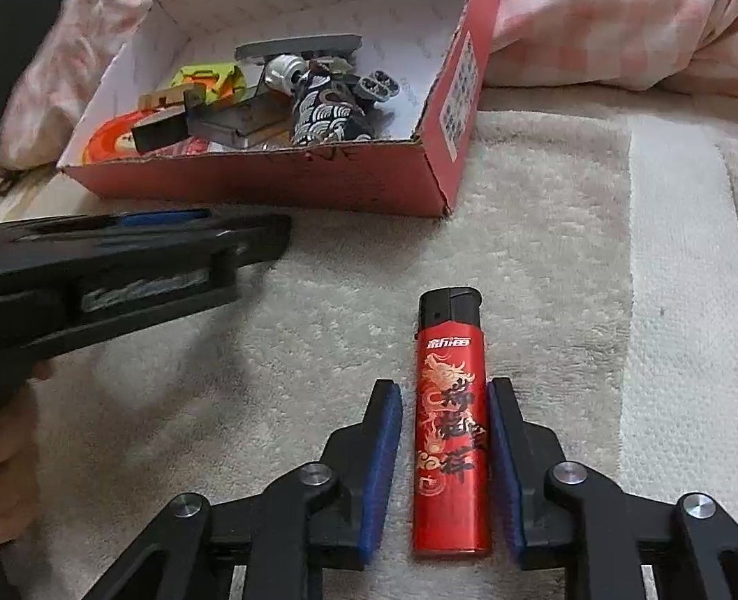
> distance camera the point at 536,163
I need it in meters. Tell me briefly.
The point at 536,163 is at a depth of 0.185 meters.
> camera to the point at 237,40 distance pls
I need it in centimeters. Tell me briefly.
The point at 237,40 is at a depth of 27.9 centimeters.
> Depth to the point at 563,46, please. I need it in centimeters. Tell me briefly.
The camera sees the point at 563,46 at a depth of 19.1 centimeters.
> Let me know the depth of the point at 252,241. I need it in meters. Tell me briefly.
The camera sees the point at 252,241 at a depth of 0.157 meters.
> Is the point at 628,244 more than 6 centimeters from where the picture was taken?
Yes.
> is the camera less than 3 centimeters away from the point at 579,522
No.
